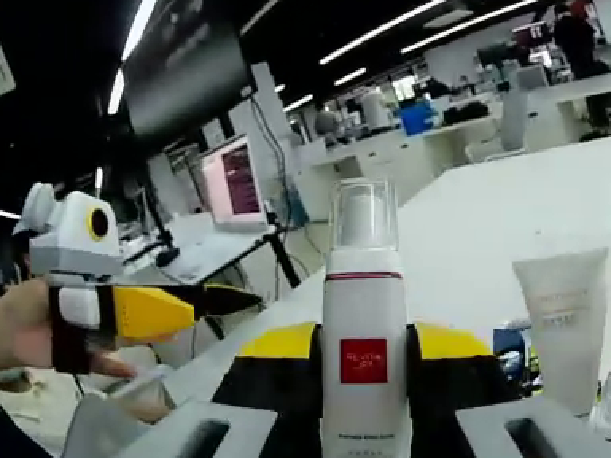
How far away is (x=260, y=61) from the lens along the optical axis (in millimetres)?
4967

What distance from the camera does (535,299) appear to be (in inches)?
6.58

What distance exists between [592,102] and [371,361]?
361.7cm

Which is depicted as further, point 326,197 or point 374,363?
point 326,197

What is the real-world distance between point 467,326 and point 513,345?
85 millimetres

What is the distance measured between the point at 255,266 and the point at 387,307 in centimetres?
221.8

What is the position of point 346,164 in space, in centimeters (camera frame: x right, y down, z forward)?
(49.0, -78.5, 404.2)

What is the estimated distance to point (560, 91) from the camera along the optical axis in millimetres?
2040

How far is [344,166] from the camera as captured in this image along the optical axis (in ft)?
13.36

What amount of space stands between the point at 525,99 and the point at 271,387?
89.70 inches

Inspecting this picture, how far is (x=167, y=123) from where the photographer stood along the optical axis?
85.1 cm

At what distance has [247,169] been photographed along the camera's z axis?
82.2 cm

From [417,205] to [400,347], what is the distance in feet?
3.05

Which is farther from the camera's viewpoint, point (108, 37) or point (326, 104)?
point (326, 104)

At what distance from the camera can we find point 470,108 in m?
2.37

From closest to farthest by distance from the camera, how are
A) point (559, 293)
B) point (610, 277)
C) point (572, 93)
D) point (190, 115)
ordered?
point (559, 293) → point (610, 277) → point (190, 115) → point (572, 93)

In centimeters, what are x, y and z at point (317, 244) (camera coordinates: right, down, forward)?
(12.2, 15.8, 353.0)

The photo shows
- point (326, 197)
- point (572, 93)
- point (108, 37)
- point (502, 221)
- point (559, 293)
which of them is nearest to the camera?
point (559, 293)

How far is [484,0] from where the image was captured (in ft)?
13.07

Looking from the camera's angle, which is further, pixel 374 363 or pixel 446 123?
pixel 446 123

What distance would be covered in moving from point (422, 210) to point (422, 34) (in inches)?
202.92

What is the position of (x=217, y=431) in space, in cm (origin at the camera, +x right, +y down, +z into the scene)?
(-2.2, 4.6, 6.5)

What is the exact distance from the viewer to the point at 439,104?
2785 mm
